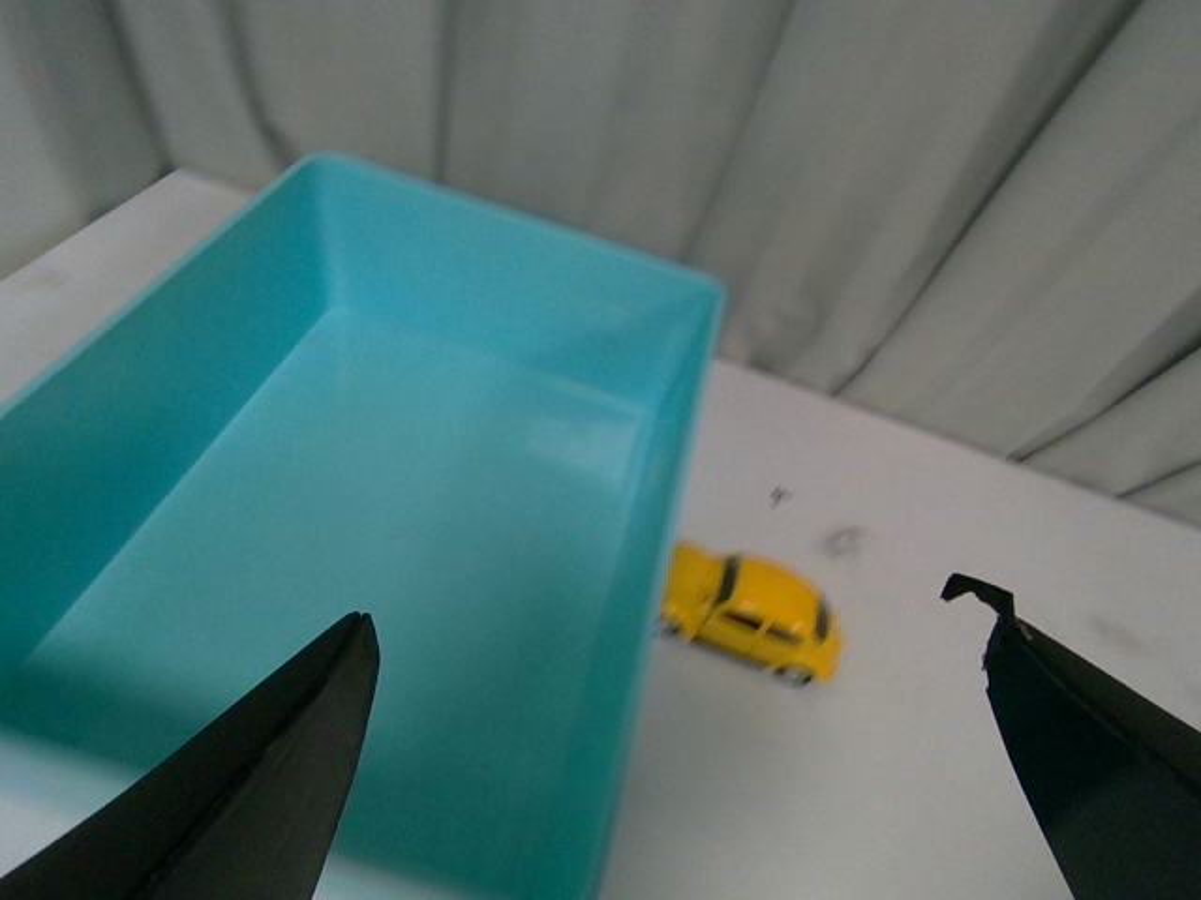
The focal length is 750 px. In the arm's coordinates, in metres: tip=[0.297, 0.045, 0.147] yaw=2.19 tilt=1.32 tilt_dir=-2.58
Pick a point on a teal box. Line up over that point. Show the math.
Teal box: pixel (376, 525)
Going straight down, the gripper lands: below the image
Offset right in the image ≈ -0.068 m
Offset up in the image ≈ 0.185 m
Image right, in the arm's axes = (cos(yaw), sin(yaw)) = (cos(2.19), sin(2.19)) = (-0.580, 0.814)
Image up, in the arm's axes = (-sin(yaw), cos(yaw)) = (-0.814, -0.580)
Move = offset right * image right + offset up * image up = -0.068 * (-0.580, 0.814) + 0.185 * (-0.814, -0.580) = (-0.111, -0.163) m
New position = tip + move = (0.297, 0.045) + (-0.111, -0.163) = (0.186, -0.118) m
Distance to move = sqrt((-0.111)^2 + (-0.163)^2) = 0.197 m
Lined up to begin with (within 0.02 m)? 0.197 >= 0.02, so no
